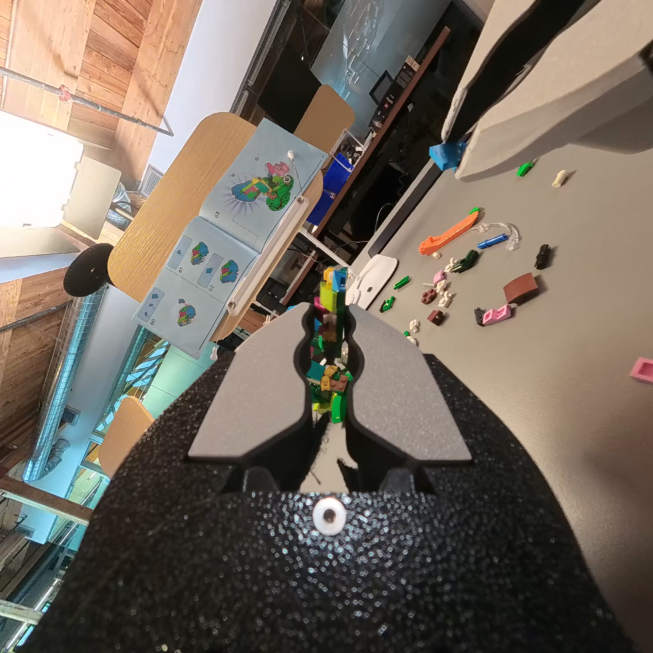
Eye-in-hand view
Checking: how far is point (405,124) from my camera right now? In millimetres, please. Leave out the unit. 1470
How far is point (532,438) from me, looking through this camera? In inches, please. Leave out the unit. 4.6
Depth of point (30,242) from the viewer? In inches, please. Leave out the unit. 21.9
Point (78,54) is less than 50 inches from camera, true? no
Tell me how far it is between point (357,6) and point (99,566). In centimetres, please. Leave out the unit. 448.9
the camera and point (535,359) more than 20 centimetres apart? no
